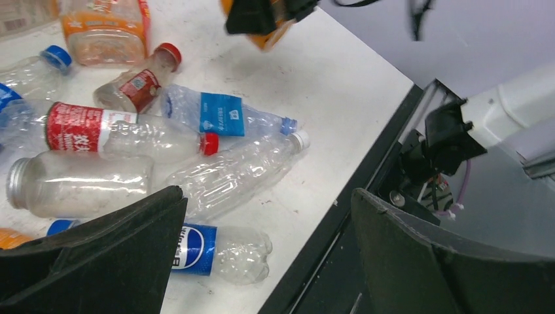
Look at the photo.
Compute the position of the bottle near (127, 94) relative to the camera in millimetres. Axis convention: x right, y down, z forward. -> [-182, -81, 347]
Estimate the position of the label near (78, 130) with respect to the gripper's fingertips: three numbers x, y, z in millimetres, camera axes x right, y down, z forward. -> [-206, -49, 150]
